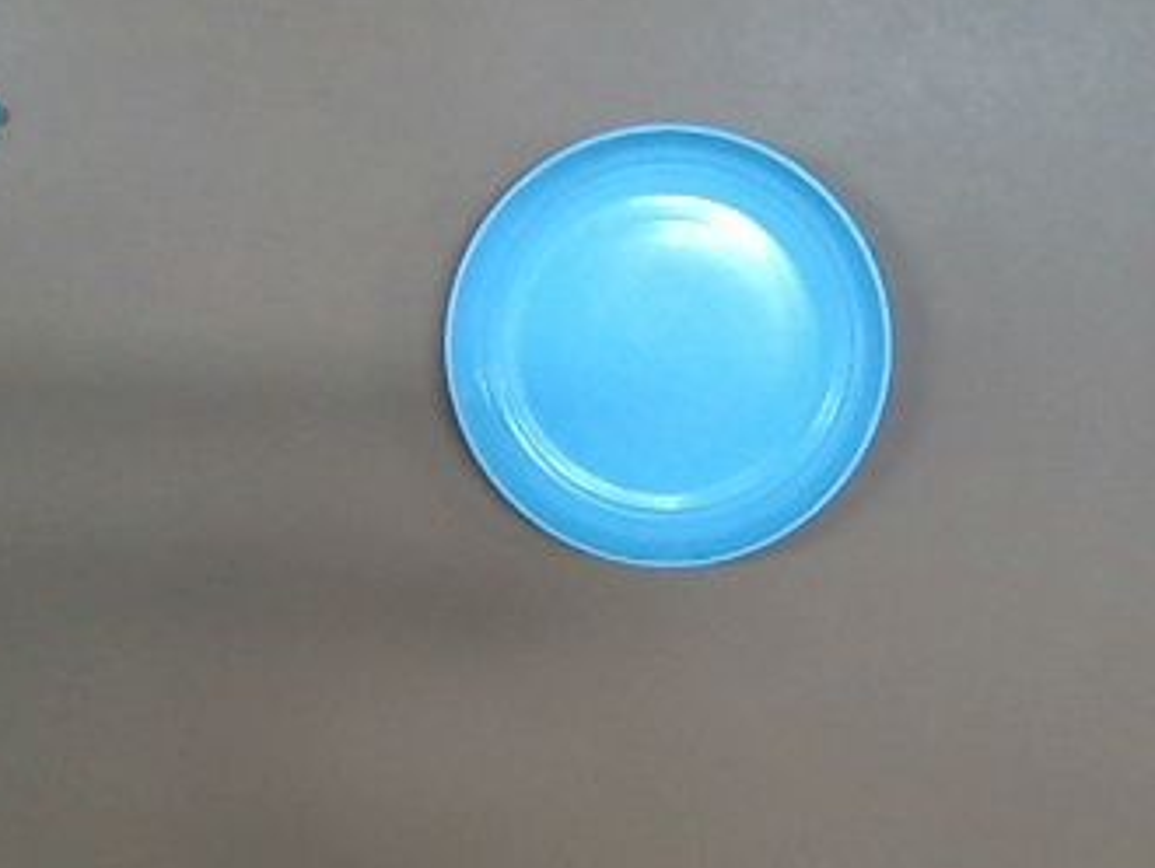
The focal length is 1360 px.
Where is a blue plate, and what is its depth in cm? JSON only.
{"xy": [663, 334], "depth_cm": 61.6}
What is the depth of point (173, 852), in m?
0.68
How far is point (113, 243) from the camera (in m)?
0.63
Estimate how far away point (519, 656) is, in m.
0.65
